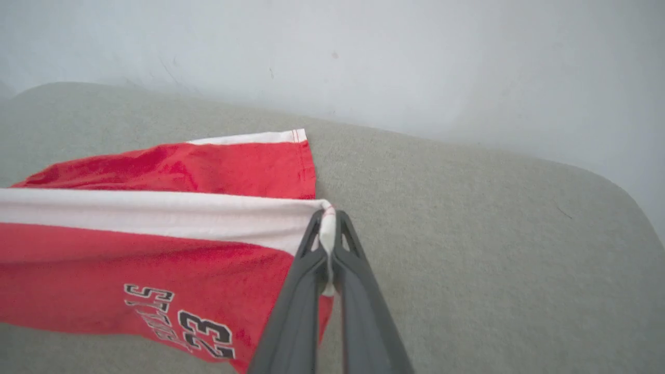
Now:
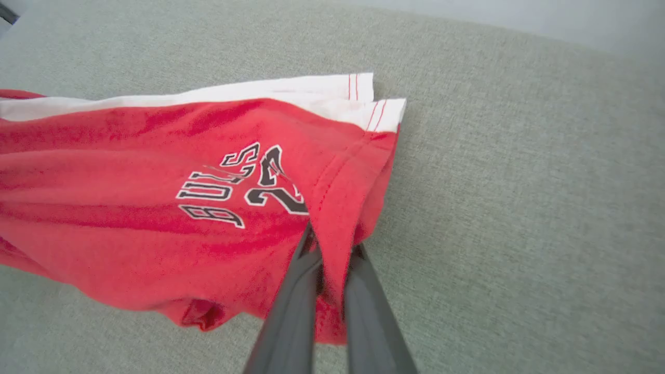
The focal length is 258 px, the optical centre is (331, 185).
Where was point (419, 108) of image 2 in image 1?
[330, 161]
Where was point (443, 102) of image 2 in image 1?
[342, 160]
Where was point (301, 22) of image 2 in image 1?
[257, 117]
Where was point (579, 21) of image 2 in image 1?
[421, 125]
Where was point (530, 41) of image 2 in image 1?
[388, 132]
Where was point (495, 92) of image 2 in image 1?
[370, 156]
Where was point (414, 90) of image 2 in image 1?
[326, 154]
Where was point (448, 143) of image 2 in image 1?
[345, 179]
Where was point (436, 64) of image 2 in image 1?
[338, 142]
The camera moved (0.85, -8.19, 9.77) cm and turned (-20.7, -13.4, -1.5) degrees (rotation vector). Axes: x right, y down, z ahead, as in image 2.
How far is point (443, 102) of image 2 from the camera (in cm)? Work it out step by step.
In image 1: (342, 160)
Lens distortion: small
With the camera's turn undone = (342, 160) rotated by (20.7, 13.4, 1.5) degrees = (412, 55)
Parallax in y = 55 - 102 = -47 px
Pixels from centre = 55 - 185 = -130 px
Depth = (focal length * move down - pixels from centre * move ahead) / parallax = (258 * (-8.19) - (-130) * 9.77) / (-47) = (-2113.02 - (-1270.1)) / (-47) = -842.92 / (-47) = 17.9 cm
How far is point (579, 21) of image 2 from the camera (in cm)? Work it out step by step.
In image 1: (421, 125)
Lens distortion: too large to triangulate
Depth ~ 24.8 cm
